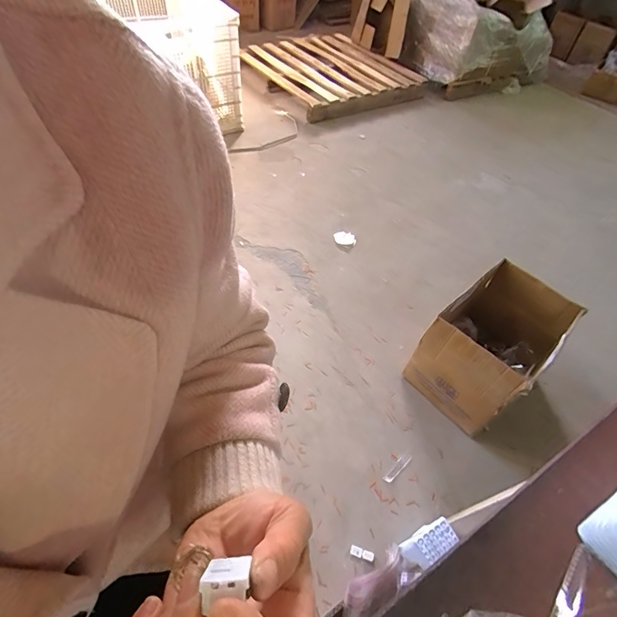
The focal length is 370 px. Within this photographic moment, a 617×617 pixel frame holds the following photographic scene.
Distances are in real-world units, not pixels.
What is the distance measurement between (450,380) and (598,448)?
69.6 centimetres

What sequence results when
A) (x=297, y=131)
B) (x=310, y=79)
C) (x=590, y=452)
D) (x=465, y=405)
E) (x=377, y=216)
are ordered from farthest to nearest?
(x=310, y=79) > (x=297, y=131) > (x=377, y=216) > (x=465, y=405) > (x=590, y=452)

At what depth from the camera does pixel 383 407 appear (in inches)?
44.63

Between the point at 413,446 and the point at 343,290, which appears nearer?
the point at 413,446

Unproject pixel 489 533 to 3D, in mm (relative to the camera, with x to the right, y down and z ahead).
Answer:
(148, 183, 304)

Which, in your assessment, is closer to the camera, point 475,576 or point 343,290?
point 475,576

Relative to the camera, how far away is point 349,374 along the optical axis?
120.3 centimetres

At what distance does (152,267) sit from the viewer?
0.20 m

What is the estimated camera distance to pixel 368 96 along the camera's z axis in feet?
7.66

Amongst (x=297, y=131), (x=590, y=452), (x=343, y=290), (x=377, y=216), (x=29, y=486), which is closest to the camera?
(x=29, y=486)

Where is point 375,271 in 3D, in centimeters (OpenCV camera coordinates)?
(26.7, -14.7, 149.8)

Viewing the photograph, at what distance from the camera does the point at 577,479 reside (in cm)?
33.3

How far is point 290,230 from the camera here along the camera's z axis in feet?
5.38

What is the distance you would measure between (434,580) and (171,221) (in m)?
0.31

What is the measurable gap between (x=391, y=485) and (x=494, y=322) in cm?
60.0

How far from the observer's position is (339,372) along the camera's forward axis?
1205 millimetres

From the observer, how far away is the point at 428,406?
114.0 cm

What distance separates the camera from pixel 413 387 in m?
1.18

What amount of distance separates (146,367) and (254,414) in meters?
0.12

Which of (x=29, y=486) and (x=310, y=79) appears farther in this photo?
(x=310, y=79)

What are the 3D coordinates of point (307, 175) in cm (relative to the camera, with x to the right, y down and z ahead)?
(-0.4, -67.0, 188.9)

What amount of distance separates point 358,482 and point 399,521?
0.435 feet
